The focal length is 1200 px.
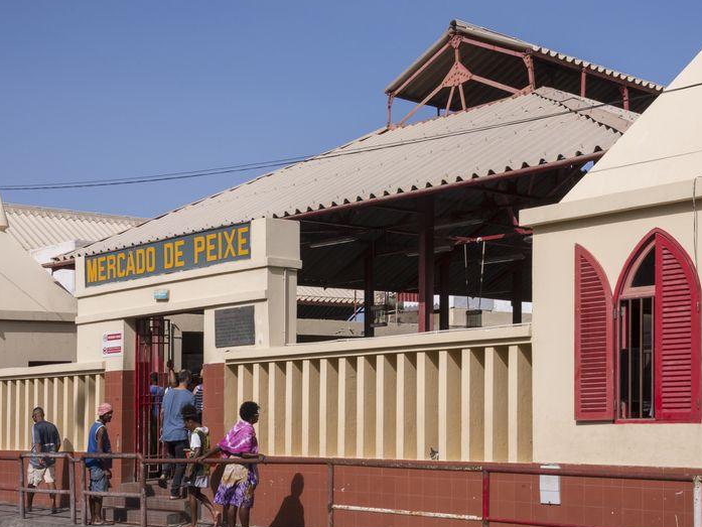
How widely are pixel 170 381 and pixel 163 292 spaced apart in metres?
1.37

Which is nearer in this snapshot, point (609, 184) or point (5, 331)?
point (609, 184)

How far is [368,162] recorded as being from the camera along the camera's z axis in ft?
61.1

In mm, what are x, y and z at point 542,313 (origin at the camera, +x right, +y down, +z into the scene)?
(1947, 513, 12213)

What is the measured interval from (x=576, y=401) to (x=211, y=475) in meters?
5.61

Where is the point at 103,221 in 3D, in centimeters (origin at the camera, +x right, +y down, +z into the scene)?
(-812, -139, 3921)

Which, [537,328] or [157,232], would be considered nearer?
[537,328]

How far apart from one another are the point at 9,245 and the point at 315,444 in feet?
34.5

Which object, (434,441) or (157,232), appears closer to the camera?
(434,441)

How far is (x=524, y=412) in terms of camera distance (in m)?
12.5

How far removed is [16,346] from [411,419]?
10601mm

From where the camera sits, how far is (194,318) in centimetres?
2057

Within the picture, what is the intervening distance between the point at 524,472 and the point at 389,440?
12.5 feet

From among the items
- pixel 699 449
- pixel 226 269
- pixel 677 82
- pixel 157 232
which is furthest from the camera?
pixel 157 232

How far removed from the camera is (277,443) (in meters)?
15.5

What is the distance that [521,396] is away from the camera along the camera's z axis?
1249 cm

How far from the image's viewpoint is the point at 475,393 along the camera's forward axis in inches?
510

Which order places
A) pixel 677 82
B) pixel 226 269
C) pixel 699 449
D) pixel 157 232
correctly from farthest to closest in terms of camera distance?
pixel 157 232, pixel 226 269, pixel 677 82, pixel 699 449

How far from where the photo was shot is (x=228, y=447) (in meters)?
13.2

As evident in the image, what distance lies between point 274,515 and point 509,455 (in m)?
3.75

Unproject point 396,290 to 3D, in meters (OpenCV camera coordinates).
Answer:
(0.89, 0.54, 23.60)

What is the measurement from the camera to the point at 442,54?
2153 cm

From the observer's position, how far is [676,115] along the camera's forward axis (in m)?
12.2
